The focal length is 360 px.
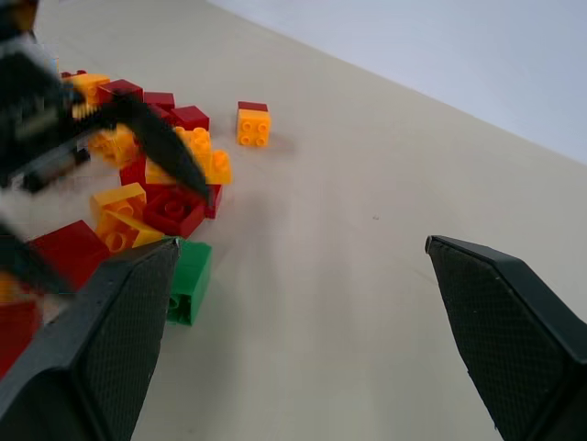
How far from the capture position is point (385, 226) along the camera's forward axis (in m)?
0.31

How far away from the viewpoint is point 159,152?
21.0 cm

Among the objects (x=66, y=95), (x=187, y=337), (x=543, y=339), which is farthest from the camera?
(x=187, y=337)

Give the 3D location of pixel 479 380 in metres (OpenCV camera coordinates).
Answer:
(0.041, 0.035, 0.077)

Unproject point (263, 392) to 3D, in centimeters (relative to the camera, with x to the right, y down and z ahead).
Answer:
(-1.3, 9.1, 19.0)

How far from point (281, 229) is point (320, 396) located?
0.13 m

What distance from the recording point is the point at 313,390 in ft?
0.64

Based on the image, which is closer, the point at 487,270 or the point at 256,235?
the point at 487,270

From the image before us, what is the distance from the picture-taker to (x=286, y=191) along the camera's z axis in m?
0.33

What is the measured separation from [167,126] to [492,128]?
46.1 cm

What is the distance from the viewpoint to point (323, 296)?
0.798 ft

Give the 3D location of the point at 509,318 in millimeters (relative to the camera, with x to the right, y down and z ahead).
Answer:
(42, 19, 68)

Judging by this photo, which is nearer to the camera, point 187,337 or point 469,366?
point 469,366

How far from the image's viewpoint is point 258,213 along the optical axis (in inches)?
11.69

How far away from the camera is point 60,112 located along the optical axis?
0.16m

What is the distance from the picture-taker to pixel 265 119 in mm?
361

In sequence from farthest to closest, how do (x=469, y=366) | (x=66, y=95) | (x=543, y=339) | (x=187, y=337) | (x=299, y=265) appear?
(x=299, y=265) > (x=187, y=337) > (x=66, y=95) > (x=469, y=366) > (x=543, y=339)

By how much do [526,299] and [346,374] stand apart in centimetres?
15.6

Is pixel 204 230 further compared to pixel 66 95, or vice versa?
pixel 204 230

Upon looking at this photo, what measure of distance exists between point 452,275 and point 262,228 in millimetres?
203

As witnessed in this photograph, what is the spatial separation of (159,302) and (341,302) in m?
0.17

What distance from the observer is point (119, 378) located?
0.210ft

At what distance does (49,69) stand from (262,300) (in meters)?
0.17
